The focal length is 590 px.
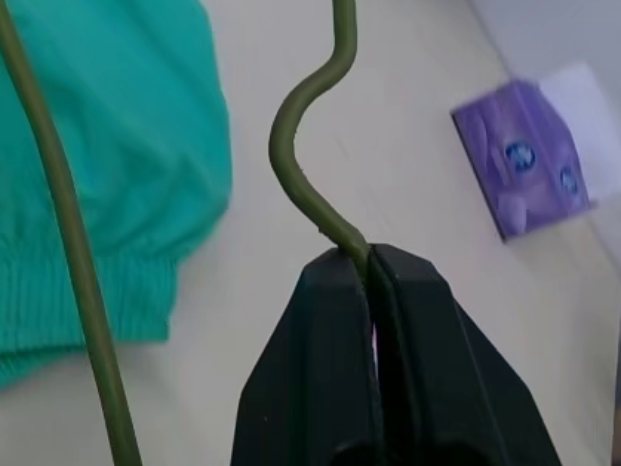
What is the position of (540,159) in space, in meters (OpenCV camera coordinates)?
(0.182, -0.058, 0.463)

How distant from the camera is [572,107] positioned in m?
0.501

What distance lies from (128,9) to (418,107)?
10.75 inches

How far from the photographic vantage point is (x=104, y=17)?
0.219 metres

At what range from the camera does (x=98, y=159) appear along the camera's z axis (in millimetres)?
178

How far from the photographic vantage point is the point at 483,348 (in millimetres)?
73

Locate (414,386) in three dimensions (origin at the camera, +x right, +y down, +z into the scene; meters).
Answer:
(0.012, 0.017, 0.066)

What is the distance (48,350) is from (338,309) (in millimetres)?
122

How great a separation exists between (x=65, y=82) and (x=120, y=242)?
0.053 m

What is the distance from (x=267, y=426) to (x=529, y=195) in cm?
45.2

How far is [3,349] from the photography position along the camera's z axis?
155mm

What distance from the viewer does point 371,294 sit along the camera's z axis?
87 mm

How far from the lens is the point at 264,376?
0.232 ft

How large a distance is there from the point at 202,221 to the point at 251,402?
0.150 meters

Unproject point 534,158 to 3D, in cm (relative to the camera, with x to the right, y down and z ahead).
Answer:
(17.8, -6.0, 46.4)

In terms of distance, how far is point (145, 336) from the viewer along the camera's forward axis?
7.43 inches

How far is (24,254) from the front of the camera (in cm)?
16.2

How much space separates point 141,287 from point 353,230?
0.375ft
